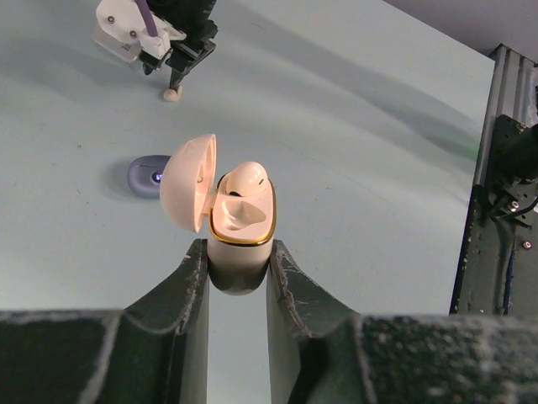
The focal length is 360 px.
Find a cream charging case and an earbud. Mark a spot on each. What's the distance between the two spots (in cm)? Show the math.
Cream charging case: at (240, 216), depth ~ 12.8 cm
Earbud: at (248, 180), depth ~ 13.3 cm
Difference in the image plane ~ 1.3 cm
Depth difference = 13.3 - 12.8 = 0.5 cm
Straight-line distance = sqrt(difference in the image plane**2 + depth difference**2) = sqrt(1.3**2 + 0.5**2) = 1.4 cm
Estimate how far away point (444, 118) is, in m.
0.562
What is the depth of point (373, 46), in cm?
60.7
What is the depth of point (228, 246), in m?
0.116
